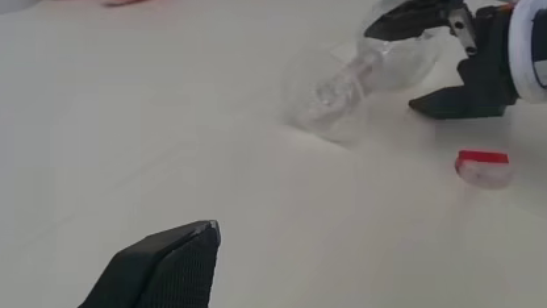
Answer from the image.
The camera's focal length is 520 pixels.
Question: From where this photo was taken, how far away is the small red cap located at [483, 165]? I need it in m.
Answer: 0.363

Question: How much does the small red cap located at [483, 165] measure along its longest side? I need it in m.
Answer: 0.041

